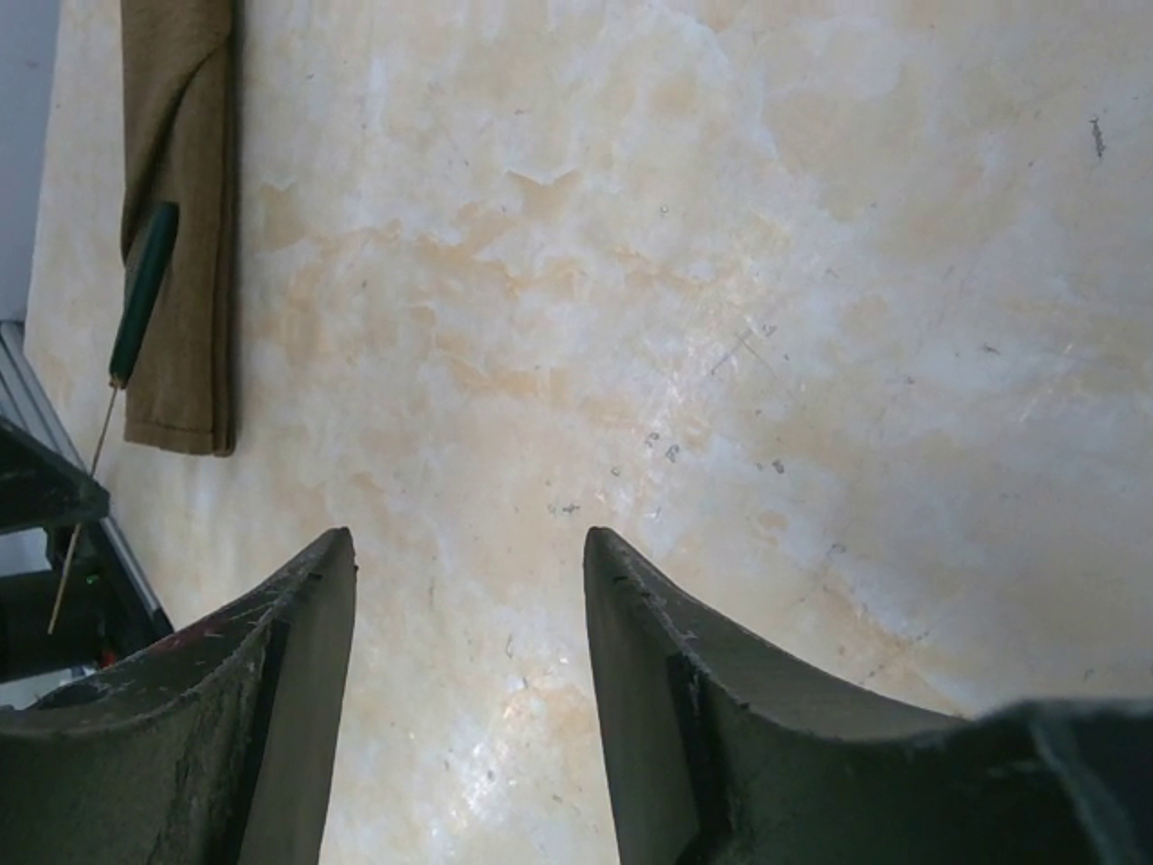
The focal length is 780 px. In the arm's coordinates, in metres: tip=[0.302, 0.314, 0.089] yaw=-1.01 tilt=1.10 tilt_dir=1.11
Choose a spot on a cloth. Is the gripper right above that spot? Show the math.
Cloth: at (200, 404)
Going straight down, the gripper lands at: (675, 517)
Offset right in the image ≈ -0.228 m
Offset up in the image ≈ 0.032 m
Image right, in the arm's axes = (cos(yaw), sin(yaw)) = (cos(-1.01), sin(-1.01)) = (0.532, -0.847)
Image up, in the arm's axes = (-sin(yaw), cos(yaw)) = (0.847, 0.532)
Move = offset right × image right + offset up × image up = -0.228 × (0.532, -0.847) + 0.032 × (0.847, 0.532) = (-0.094, 0.210) m
Target = tip + move = (0.302, 0.314) + (-0.094, 0.210) = (0.208, 0.524) m
Distance to move = √((-0.094)² + 0.210²) = 0.230 m
Lined up (within 0.02 m)? 0.230 ≥ 0.02, so no
